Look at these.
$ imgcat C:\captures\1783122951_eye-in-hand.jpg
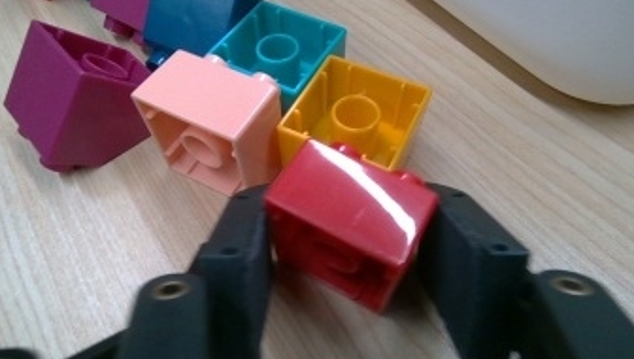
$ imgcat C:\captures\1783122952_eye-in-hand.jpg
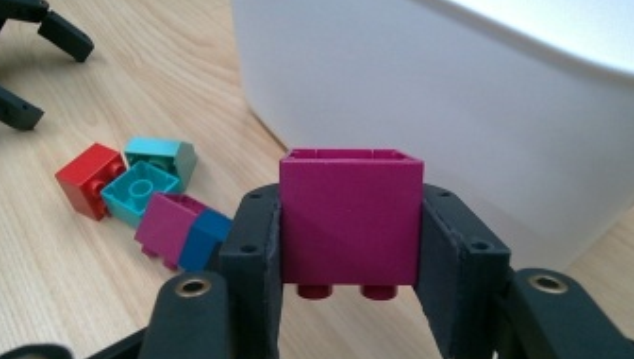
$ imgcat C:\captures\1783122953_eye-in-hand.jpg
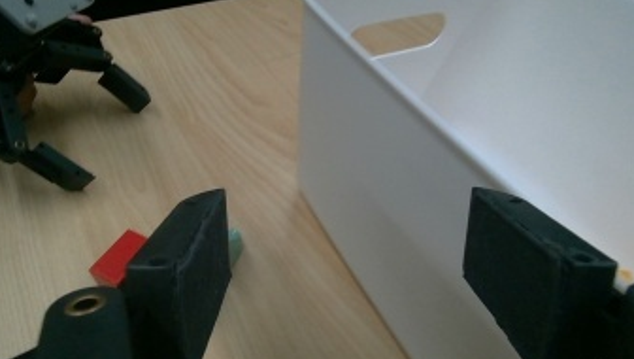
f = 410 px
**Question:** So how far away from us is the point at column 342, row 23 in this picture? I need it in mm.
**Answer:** 247

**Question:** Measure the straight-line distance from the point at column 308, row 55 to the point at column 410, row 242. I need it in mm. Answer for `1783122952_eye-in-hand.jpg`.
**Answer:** 134

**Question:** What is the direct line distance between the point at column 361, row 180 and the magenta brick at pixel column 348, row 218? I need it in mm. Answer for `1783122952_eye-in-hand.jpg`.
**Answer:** 9

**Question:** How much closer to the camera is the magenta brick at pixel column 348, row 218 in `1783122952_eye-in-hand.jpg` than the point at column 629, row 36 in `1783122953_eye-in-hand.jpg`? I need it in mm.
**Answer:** 142

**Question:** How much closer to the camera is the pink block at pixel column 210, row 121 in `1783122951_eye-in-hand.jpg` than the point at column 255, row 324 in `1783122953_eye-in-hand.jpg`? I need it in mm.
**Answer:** 137

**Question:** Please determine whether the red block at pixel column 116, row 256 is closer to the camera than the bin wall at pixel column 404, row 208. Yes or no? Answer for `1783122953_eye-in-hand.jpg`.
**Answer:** No.

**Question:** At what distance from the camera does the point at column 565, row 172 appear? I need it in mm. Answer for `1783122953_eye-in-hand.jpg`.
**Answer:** 290

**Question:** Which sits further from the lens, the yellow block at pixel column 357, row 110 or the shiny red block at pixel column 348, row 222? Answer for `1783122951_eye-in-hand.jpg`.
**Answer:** yellow block

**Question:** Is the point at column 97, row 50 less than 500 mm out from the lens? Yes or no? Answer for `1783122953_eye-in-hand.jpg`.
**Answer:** Yes.

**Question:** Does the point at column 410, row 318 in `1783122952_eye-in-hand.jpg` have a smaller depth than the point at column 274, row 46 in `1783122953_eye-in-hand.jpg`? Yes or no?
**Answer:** Yes.

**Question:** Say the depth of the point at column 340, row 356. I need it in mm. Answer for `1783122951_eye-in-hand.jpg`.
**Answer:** 97

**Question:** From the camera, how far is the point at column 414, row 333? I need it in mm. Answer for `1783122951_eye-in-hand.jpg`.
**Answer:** 100

